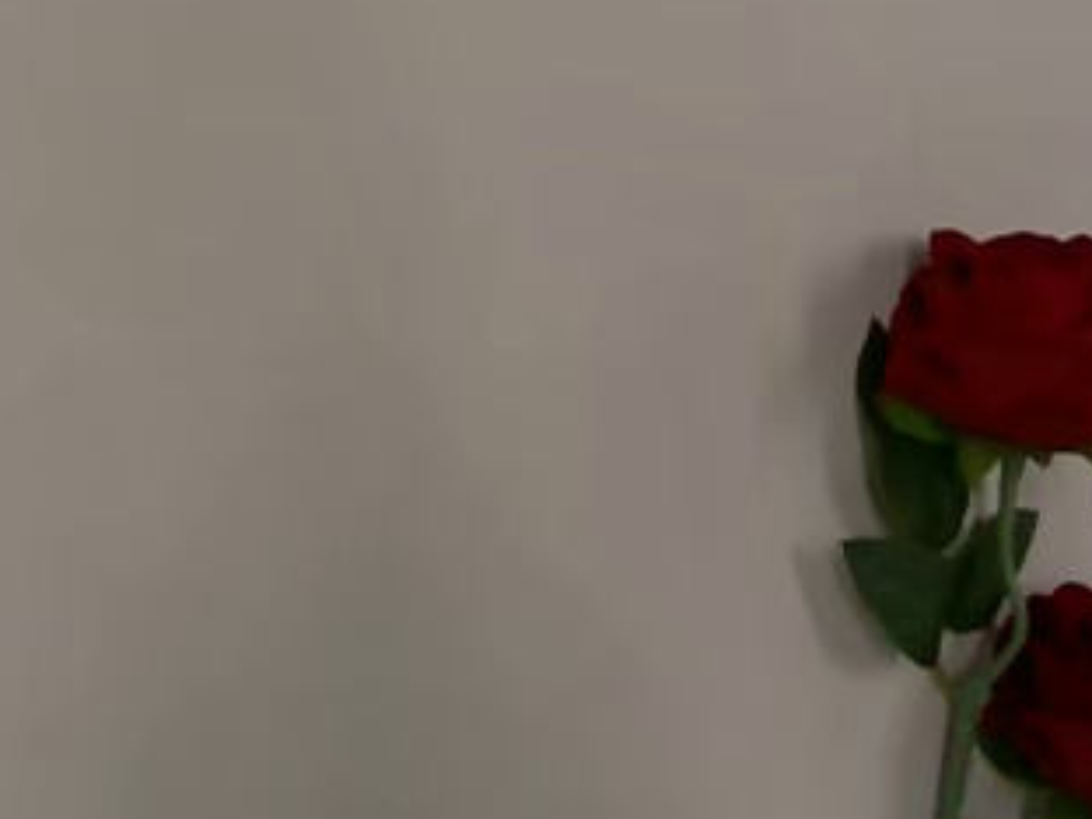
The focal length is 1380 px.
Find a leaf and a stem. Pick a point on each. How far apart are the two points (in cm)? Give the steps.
Leaf: at (911, 596), depth ≈ 41.5 cm
Stem: at (964, 712), depth ≈ 44.0 cm
Offset across the image ≈ 5.0 cm
Depth offset = 44.0 - 41.5 = 2.5 cm
Distance = √(offset across the image² + depth offset²) = √(5.0² + 2.5²) = 5.6 cm
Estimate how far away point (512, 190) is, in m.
0.379
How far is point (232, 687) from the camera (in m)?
0.337
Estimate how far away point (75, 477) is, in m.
0.322
